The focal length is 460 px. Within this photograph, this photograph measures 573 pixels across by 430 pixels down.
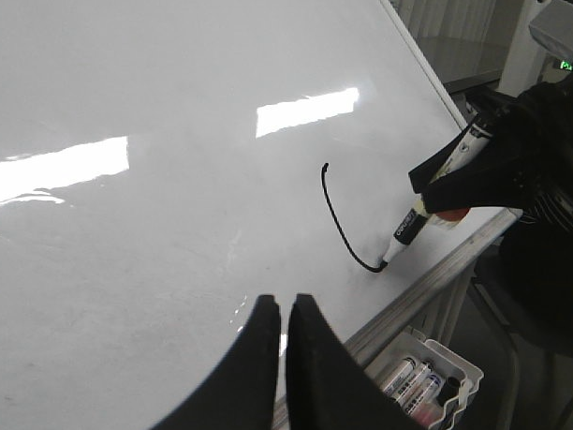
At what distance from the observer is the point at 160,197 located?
28.0 centimetres

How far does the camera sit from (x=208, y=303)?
0.898 feet

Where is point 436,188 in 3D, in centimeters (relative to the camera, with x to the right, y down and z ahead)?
(11.0, -1.9, 33.8)

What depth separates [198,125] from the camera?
1.047ft

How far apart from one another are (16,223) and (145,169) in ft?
0.254

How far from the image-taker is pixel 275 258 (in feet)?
1.042

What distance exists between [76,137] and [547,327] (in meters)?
1.091

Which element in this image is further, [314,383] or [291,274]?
[291,274]

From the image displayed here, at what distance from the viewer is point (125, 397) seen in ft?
0.753

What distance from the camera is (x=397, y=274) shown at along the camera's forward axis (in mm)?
386

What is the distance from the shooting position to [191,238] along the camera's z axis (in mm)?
283

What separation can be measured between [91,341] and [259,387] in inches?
7.20

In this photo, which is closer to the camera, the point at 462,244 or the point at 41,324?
the point at 41,324

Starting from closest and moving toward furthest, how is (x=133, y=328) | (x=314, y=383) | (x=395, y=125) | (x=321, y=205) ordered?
1. (x=314, y=383)
2. (x=133, y=328)
3. (x=321, y=205)
4. (x=395, y=125)

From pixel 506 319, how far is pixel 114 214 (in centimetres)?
113.2

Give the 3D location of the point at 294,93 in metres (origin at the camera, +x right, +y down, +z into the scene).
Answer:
(0.007, -0.106, 0.399)

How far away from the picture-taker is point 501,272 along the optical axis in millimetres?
1164

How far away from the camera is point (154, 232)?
0.270m

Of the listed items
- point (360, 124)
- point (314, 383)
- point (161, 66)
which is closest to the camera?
point (314, 383)

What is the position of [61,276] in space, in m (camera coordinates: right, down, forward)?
(-0.111, 0.030, 0.231)

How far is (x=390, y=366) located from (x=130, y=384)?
35.8cm

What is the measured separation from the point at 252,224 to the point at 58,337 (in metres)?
0.136
